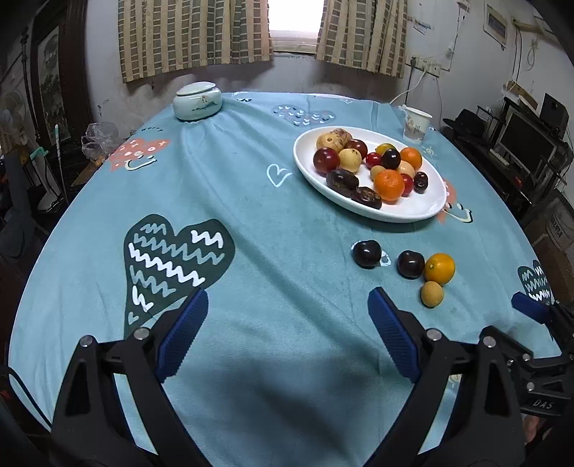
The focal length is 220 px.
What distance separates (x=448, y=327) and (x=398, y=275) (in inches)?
3.41

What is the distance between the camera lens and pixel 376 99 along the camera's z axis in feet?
3.373

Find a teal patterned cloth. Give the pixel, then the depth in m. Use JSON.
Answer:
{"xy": [251, 214], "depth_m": 0.264}

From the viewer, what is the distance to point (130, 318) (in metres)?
0.164

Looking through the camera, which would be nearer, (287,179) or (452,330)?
(452,330)

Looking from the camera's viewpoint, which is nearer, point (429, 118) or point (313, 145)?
point (313, 145)

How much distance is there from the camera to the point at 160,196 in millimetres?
281

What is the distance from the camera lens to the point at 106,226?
235mm

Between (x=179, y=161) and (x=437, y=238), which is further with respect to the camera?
(x=179, y=161)

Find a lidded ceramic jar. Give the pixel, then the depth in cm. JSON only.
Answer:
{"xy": [197, 101], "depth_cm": 44.9}

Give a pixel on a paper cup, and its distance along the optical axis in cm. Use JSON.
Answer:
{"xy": [416, 124], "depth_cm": 42.2}

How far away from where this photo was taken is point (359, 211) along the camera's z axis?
0.249 metres

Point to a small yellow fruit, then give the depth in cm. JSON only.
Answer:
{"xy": [431, 294], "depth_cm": 18.0}

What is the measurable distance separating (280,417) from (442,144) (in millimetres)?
653

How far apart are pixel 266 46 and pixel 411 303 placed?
1.155 meters

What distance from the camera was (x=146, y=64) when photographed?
72.5 cm

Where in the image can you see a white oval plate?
(413, 210)

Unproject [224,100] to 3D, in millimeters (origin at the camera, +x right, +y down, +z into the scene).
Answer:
(-181, -370, 548)

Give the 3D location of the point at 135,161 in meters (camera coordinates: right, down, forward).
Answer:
(-0.299, -0.130, 0.345)

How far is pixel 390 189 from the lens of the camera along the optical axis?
0.884 ft

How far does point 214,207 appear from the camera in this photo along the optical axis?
26.4 cm

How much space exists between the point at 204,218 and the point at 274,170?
0.134 metres
